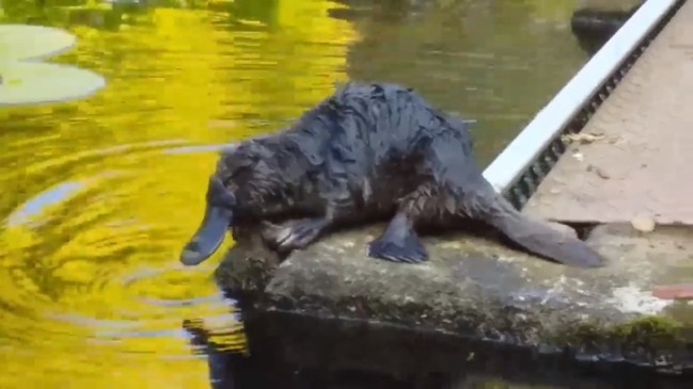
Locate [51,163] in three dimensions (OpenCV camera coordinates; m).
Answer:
(-0.87, -0.09, 3.78)

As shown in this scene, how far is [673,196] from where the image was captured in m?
3.45

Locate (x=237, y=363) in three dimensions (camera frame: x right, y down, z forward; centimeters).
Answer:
(-22, 34, 258)

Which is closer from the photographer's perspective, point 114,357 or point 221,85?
point 114,357

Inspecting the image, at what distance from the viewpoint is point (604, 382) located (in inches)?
102

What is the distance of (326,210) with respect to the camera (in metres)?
2.88

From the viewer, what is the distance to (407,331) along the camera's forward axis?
2.75 m

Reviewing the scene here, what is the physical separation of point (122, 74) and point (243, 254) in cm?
238

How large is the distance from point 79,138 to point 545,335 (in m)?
1.95

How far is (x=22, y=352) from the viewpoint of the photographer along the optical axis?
253 cm

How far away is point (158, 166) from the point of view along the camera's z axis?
12.5ft

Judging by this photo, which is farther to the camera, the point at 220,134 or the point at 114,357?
the point at 220,134

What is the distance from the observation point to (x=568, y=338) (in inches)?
106

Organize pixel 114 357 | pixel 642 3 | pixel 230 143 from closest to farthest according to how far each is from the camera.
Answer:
pixel 114 357
pixel 230 143
pixel 642 3

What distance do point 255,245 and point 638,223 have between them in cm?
97

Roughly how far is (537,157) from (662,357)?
1.33m

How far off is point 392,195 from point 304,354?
52 centimetres

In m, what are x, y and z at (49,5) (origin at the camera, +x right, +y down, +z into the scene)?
(-1.60, -1.02, 6.93)

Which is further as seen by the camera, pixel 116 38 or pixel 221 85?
pixel 116 38

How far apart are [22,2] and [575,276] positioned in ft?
16.3

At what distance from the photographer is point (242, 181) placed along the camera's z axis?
2.79m

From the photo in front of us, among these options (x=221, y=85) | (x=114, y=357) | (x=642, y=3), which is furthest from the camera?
(x=642, y=3)

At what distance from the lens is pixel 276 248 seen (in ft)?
9.39
